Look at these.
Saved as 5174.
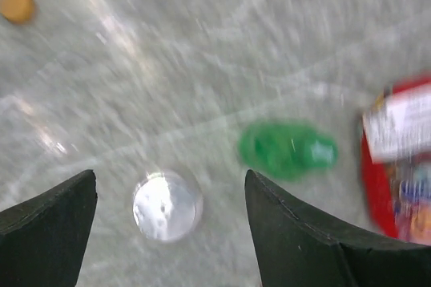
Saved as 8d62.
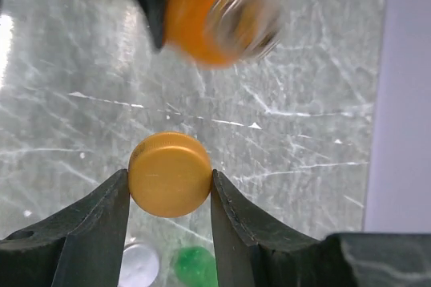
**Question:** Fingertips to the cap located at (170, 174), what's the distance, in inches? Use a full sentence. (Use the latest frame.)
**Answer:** The Euclidean distance from the gripper fingertips to the cap located at (170, 174) is 0.4 in.

